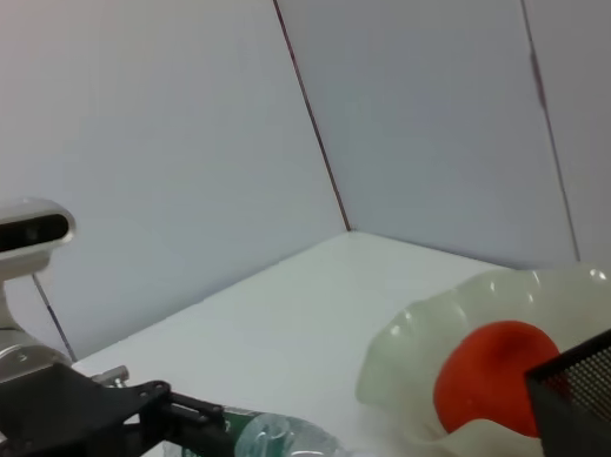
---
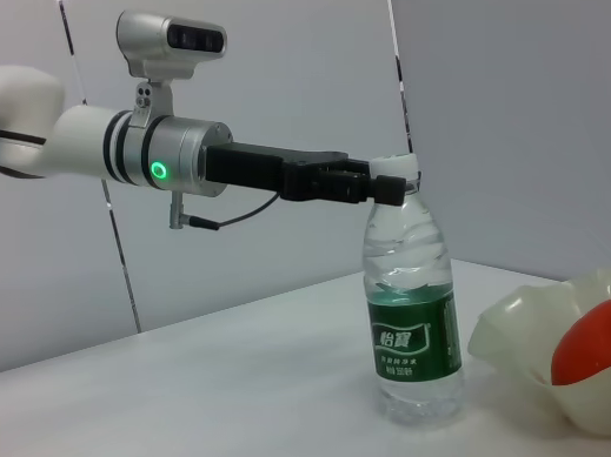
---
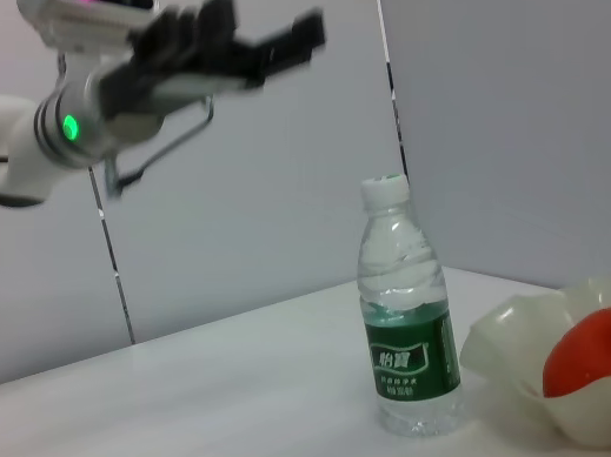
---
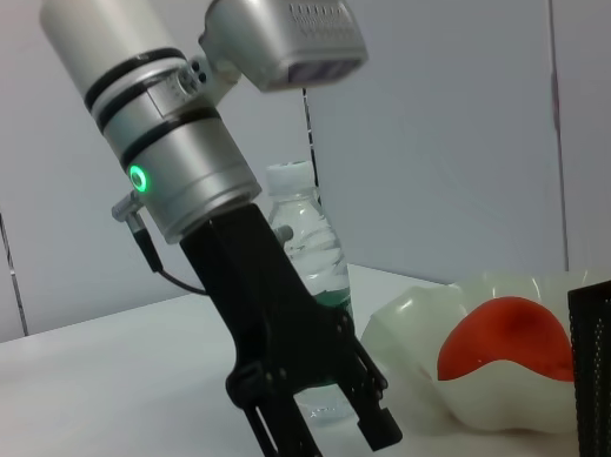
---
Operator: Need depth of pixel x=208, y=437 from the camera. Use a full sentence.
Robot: Pixel x=208, y=437 is at a depth of 492 mm.
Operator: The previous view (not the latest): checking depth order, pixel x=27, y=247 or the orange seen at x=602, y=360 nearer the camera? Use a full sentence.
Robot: Of pixel x=27, y=247 and the orange seen at x=602, y=360, the camera is closer to the orange seen at x=602, y=360.
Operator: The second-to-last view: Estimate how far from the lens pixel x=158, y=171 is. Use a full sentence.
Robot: The distance between the lens and pixel x=158, y=171 is 864 mm.
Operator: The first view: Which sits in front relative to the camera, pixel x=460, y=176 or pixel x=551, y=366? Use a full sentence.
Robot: When pixel x=460, y=176 and pixel x=551, y=366 are compared by distance to the camera, the closer is pixel x=551, y=366.
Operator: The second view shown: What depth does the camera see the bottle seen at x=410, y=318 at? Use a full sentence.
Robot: The bottle seen at x=410, y=318 lies at roughly 476 mm from the camera.
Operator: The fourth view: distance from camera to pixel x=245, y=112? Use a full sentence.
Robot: From where the picture was taken, pixel x=245, y=112 is about 923 mm away.
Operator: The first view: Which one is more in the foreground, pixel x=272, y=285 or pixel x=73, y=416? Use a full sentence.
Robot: From the camera's viewpoint, the closer of pixel x=272, y=285 and pixel x=73, y=416 is pixel x=73, y=416.
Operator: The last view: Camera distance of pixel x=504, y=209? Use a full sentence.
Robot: The estimated depth of pixel x=504, y=209 from the camera is 702 mm.
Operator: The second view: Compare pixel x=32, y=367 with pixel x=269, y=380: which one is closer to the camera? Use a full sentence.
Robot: Looking at pixel x=32, y=367 and pixel x=269, y=380, the camera sits closer to pixel x=269, y=380.
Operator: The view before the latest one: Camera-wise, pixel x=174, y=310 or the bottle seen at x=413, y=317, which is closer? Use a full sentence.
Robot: In the comparison between pixel x=174, y=310 and the bottle seen at x=413, y=317, the closer to the camera is the bottle seen at x=413, y=317.
